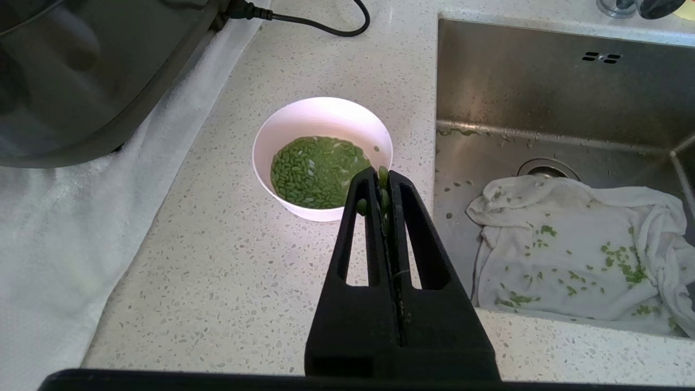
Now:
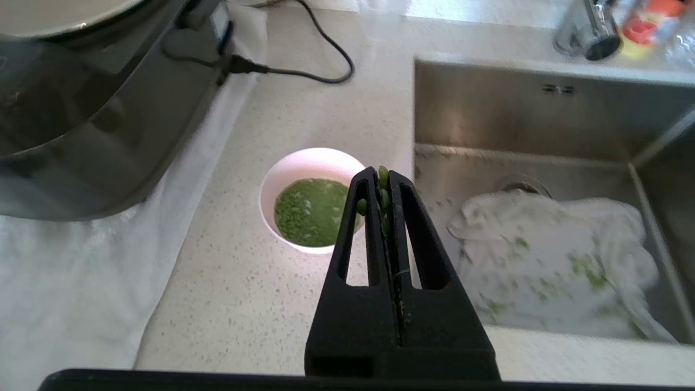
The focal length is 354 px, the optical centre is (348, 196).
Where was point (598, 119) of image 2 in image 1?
[641, 95]
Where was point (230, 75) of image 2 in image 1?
[229, 20]
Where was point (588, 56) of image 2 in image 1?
[646, 12]
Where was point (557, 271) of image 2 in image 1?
[589, 264]
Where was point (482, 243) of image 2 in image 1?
[505, 229]
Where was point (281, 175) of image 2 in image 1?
[281, 129]
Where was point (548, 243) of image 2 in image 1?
[578, 232]
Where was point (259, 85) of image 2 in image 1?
[262, 34]
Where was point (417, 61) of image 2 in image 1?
[441, 17]
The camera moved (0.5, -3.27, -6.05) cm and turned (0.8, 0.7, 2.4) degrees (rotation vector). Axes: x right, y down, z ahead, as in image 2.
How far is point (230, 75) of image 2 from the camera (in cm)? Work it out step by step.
In image 1: (229, 20)
Lens distortion: small
With the camera's turn undone = (229, 20) rotated by (-0.8, -0.7, -2.4) degrees = (218, 31)
Disparity in y = 31 − 75 = -44 px
Pixels from centre = 31 − 196 = -165 px
Depth = (focal length × move down − pixels from centre × move ahead) / disparity = (354 × (-3.27) − (-165) × (-6.05)) / (-44) = (-1157.58 − 998.25) / (-44) = -2155.83 / (-44) = 49.0 cm
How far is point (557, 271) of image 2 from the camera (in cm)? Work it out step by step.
In image 1: (589, 264)
Lens distortion: small
With the camera's turn undone = (589, 264) rotated by (-0.8, -0.7, -2.4) degrees = (586, 259)
Disparity in x = 586 − 557 = 29 px
Pixels from centre = 586 − 348 = 238 px
Depth = (focal length × move right − pixels from centre × move ahead) / disparity = (354 × 0.5 − 238 × (-6.05)) / 29 = (177 − (-1439.9)) / 29 = 1616.9 / 29 = 55.8 cm
